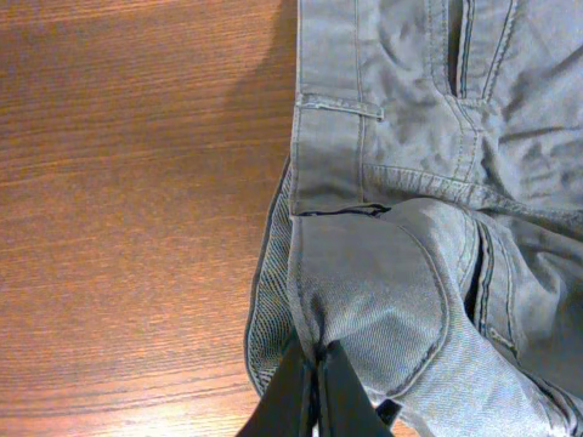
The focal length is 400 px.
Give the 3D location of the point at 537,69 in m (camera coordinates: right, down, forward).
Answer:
(0.165, -0.100, 0.251)

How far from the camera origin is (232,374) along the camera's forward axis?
0.878 ft

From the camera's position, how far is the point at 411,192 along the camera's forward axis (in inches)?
10.01

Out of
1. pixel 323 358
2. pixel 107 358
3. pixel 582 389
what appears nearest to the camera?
pixel 323 358

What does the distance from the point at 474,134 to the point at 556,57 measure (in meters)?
0.075

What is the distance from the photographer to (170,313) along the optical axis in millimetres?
272

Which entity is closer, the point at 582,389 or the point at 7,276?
the point at 582,389

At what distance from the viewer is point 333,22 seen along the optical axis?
0.264 meters

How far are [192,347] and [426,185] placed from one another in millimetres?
191

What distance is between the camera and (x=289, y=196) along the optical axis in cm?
25.3

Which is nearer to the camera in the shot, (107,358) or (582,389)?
(582,389)

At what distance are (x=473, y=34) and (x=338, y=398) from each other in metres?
0.269

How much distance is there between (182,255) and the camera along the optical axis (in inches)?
10.69

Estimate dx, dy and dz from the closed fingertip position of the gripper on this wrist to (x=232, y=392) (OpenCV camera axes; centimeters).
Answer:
(-4.5, 8.3, 17.3)

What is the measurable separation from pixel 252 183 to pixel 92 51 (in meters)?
0.144

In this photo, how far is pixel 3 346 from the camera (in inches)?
11.17

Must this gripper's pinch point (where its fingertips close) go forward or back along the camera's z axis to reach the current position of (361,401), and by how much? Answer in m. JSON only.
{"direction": "back", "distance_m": 0.032}

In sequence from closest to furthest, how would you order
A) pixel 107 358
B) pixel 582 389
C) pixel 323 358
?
pixel 323 358
pixel 582 389
pixel 107 358

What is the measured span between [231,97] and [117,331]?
17.7cm

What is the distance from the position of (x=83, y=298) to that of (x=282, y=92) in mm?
195

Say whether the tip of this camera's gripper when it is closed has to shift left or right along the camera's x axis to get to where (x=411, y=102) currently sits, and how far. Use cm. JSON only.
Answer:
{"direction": "right", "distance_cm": 7.5}

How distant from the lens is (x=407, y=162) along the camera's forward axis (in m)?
0.255

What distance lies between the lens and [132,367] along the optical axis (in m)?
0.274

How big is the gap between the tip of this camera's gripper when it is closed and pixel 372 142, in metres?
0.190

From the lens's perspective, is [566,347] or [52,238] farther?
[52,238]

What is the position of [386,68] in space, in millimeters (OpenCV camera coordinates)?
(65, -102, 263)

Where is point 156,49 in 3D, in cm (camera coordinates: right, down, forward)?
(-9.2, -11.6, 27.5)
